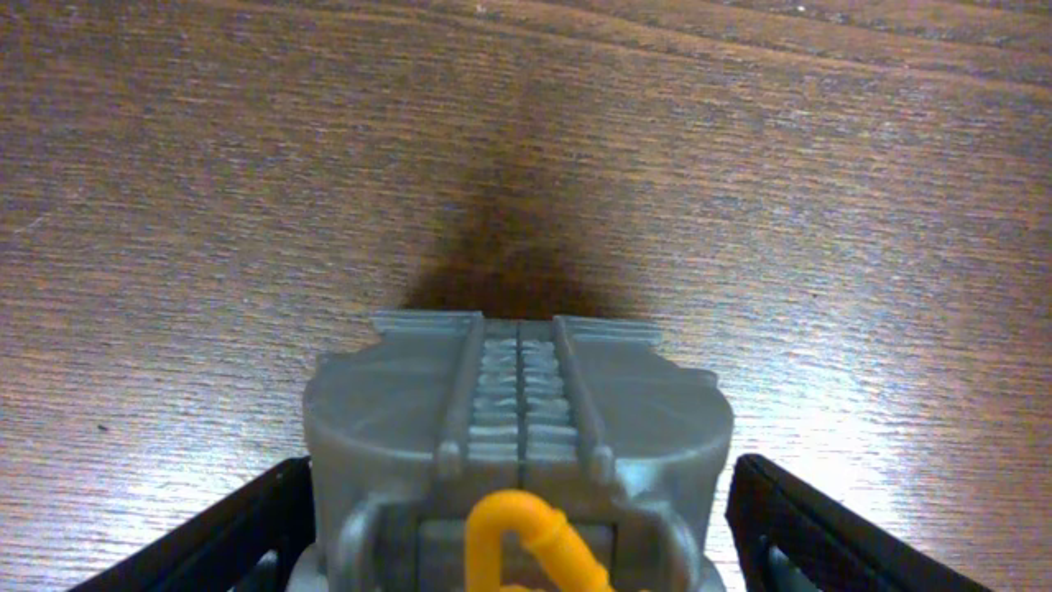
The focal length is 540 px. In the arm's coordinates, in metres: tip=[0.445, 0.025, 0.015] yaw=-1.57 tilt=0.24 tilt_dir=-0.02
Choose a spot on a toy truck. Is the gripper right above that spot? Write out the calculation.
Toy truck: at (518, 395)
Spot straight below the gripper: (524, 421)
Offset right in the picture ≈ -0.001 m
Offset up in the picture ≈ 0.024 m
Picture right, in the arm's axes = (cos(yaw), sin(yaw)) = (cos(-1.57), sin(-1.57)) = (0.001, -1.000)
Picture up, in the arm's axes = (-sin(yaw), cos(yaw)) = (1.000, 0.001)
Move = offset right · picture right + offset up · picture up = -0.001 · (0.001, -1.000) + 0.024 · (1.000, 0.001) = (0.024, 0.001) m
Goal = tip + move = (0.445, 0.025) + (0.024, 0.001) = (0.469, 0.026) m
Distance to move = √(0.024² + 0.001²) = 0.024 m
Lined up (within 0.02 m)? 0.024 ≥ 0.02, so no
